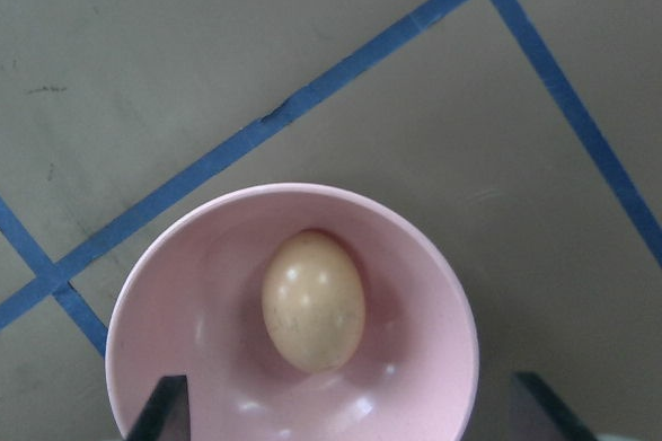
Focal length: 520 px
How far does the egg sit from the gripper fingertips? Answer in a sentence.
Right now, the egg is 5.2 centimeters from the gripper tips.
